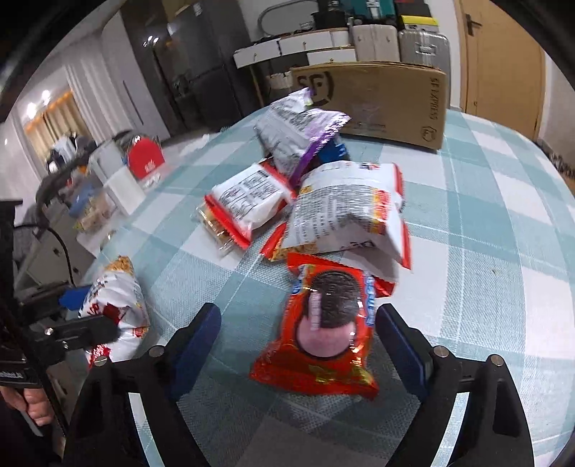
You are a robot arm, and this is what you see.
> Which has the larger distance to the camera, point x=256, y=334 or the SF cardboard box near x=377, y=97?
SF cardboard box near x=377, y=97
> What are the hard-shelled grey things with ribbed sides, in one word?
Suitcases
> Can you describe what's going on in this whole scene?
A dark gripper reaches over a pale striped tabletop holding a loose pile of shiny packets. Another gripper at the left holds a crinkly packet. Behind them is a room with suitcases, a door and assorted clutter.
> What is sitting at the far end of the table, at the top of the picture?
A brown cardboard box
> What is the distance between the camera and point x=376, y=122 in cm? Number only.
26.3
